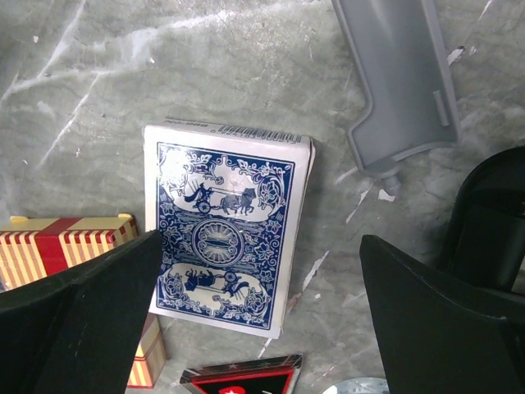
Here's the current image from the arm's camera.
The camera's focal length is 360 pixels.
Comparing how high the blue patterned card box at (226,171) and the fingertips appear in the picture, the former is higher.
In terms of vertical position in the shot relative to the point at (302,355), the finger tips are further up.
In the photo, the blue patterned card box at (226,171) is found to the left of the gripper.
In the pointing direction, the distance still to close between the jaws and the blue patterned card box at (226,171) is 1.5 cm.
